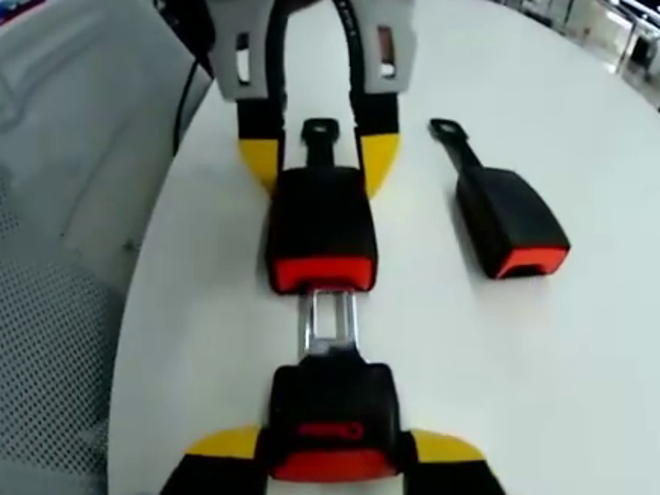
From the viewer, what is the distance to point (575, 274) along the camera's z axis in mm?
162

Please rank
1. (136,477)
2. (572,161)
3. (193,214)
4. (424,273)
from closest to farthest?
(136,477), (424,273), (193,214), (572,161)

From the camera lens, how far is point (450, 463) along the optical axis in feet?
0.230

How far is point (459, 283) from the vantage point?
159 millimetres

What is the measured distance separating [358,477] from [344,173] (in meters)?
0.146

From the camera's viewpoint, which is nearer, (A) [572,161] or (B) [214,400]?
(B) [214,400]

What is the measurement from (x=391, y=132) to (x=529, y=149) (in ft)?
0.573

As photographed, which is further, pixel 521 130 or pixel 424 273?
pixel 521 130

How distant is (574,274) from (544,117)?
228 millimetres

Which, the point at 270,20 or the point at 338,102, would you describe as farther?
the point at 338,102

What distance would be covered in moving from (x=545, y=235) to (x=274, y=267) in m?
0.138

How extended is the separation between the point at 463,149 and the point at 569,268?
115 millimetres

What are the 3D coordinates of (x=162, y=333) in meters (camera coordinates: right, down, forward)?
(-0.085, 0.042, 0.143)

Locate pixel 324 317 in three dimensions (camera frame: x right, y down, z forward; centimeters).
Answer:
(-0.2, 3.2, 14.7)

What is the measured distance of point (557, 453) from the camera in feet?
0.334

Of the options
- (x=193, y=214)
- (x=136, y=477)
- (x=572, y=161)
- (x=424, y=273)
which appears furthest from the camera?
(x=572, y=161)

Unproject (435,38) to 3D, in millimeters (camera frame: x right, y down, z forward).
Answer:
(175, -359, 436)

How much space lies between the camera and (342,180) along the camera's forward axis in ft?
0.546

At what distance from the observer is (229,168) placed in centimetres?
21.6

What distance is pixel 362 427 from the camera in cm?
9.9

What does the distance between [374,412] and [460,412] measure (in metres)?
0.047

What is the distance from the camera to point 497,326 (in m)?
0.144

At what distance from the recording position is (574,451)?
0.100m
